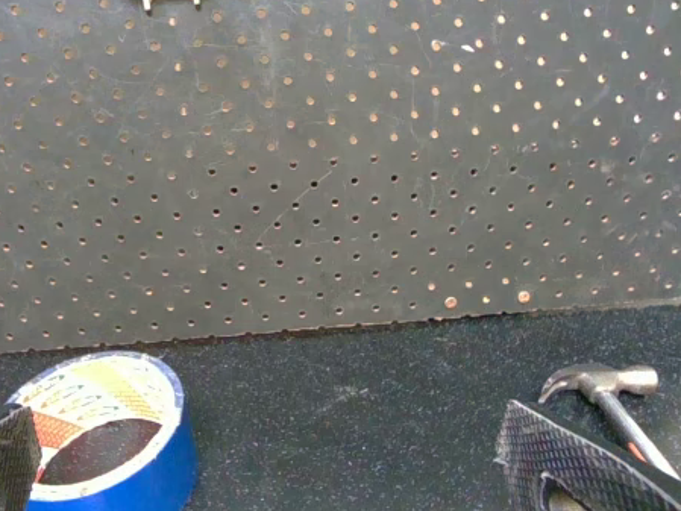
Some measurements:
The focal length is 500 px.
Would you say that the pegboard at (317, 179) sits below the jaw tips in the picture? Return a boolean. false
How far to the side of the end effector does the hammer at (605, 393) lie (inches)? 7 in right
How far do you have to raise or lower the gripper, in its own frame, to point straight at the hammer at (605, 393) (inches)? 5 in down
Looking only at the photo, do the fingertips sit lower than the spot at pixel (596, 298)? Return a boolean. true
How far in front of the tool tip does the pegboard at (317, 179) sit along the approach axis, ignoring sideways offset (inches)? around 9 in
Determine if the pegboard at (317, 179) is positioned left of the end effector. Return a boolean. false
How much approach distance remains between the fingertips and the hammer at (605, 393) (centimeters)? around 13 cm
